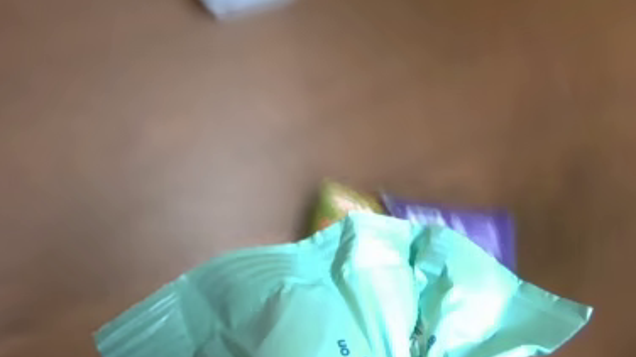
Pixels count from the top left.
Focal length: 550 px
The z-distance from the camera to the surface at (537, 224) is 22.7 inches.
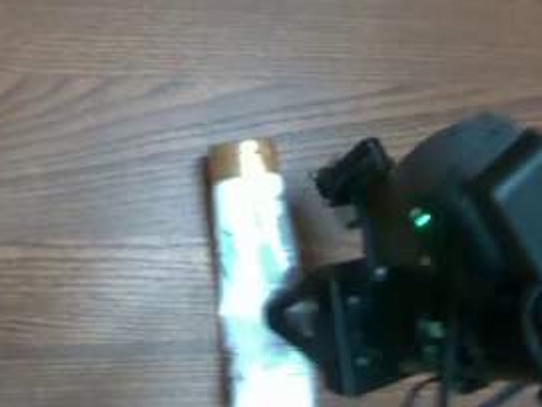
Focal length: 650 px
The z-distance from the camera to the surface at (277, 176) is 18.0 inches.
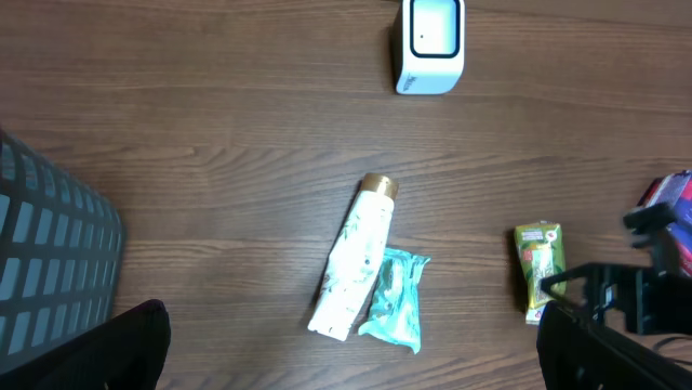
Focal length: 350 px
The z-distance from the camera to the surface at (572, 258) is 20.4 inches.
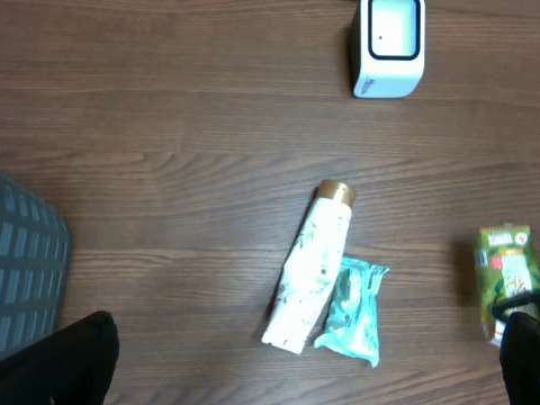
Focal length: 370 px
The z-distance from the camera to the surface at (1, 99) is 19.2 inches.
